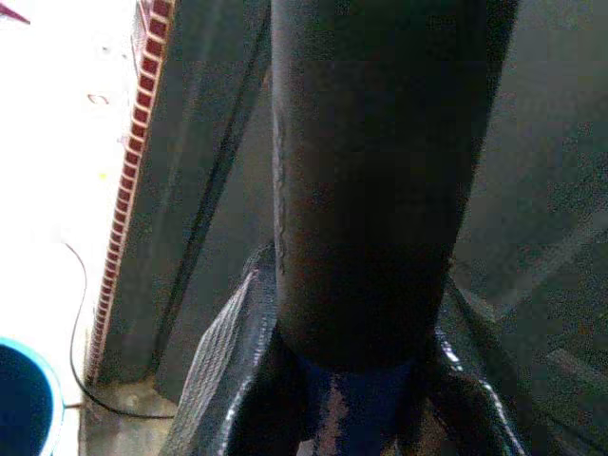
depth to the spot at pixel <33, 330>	81.5 cm
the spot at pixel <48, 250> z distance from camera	95.8 cm
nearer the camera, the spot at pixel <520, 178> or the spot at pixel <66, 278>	the spot at pixel <520, 178>
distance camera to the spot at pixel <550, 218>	37.5 cm
